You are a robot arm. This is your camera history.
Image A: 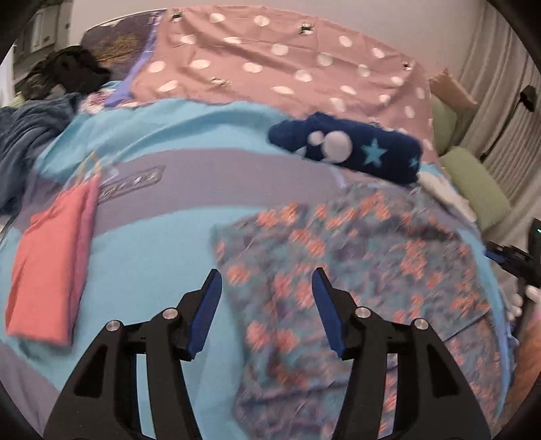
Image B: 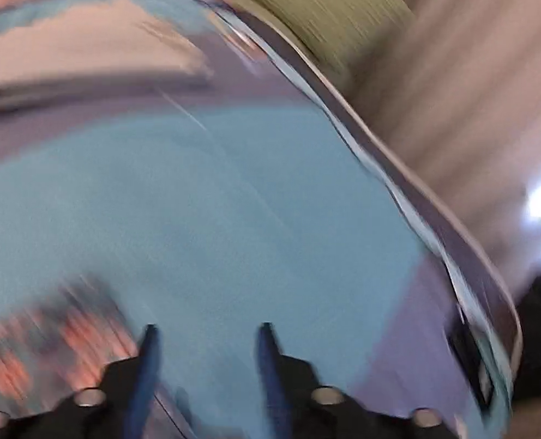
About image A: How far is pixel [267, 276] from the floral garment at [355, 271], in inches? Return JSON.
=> {"answer_in": 3.7}
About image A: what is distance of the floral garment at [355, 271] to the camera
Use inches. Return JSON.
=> {"answer_in": 7.8}
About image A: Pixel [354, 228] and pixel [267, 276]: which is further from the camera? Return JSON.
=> {"answer": "pixel [354, 228]"}
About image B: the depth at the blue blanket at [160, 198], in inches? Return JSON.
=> {"answer_in": 8.1}
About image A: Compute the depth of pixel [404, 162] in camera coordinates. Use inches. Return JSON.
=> {"answer_in": 14.0}
